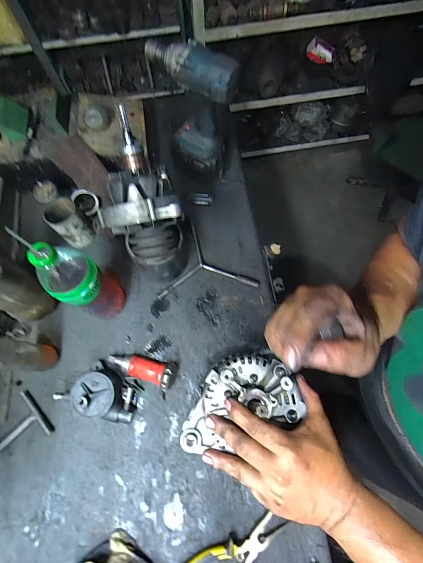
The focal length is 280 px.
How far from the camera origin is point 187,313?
59.9 centimetres

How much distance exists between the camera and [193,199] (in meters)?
0.657

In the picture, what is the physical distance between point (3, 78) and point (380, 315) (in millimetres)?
1826

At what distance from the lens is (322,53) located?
1.263 metres

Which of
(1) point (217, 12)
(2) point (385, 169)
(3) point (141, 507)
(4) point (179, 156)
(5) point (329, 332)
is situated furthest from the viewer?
(2) point (385, 169)

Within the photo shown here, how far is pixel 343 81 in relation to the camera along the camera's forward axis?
129.3cm

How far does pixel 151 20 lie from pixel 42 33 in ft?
1.492

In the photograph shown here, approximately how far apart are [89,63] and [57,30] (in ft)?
0.638

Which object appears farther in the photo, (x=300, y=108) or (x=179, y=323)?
(x=300, y=108)

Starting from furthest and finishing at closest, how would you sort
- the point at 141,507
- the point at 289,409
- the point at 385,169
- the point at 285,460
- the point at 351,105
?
1. the point at 385,169
2. the point at 351,105
3. the point at 141,507
4. the point at 289,409
5. the point at 285,460

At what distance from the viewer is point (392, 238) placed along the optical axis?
1.308 feet

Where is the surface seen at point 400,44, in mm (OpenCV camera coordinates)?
(814, -1031, 1174)

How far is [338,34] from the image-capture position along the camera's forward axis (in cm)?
123.6

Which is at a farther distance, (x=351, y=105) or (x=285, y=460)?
(x=351, y=105)

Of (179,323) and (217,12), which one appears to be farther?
(217,12)

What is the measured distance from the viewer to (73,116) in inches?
24.28

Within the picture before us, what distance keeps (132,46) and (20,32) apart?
0.451 m

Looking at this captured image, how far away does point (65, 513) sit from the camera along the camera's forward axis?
49.4 cm

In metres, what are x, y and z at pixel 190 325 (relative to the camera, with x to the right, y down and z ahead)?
(-0.045, 0.091, 0.593)

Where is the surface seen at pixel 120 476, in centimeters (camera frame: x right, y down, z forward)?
(-16.5, 34.7, 51.2)

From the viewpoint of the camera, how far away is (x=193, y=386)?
554 mm

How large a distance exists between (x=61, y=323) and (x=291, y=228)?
1.406 metres

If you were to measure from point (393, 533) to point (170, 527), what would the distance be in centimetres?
35.3
